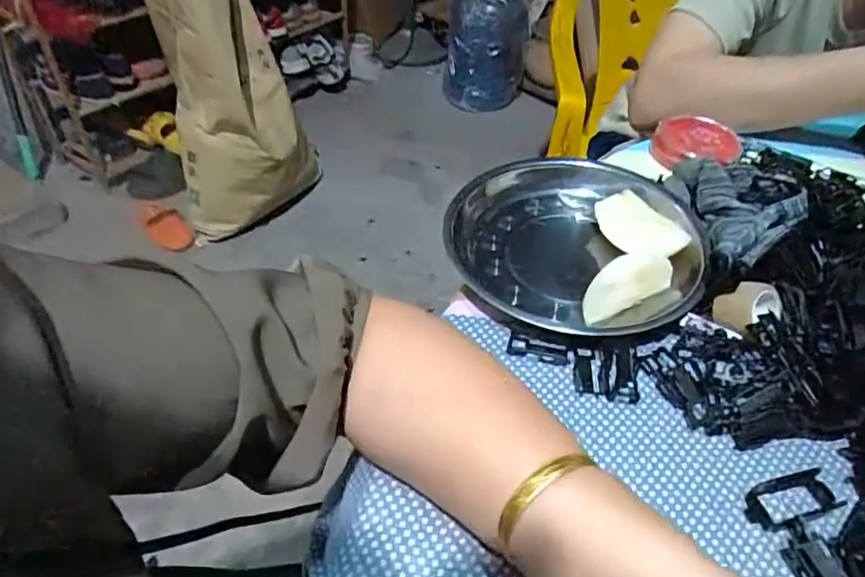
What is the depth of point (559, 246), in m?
0.388
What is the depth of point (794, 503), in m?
0.294
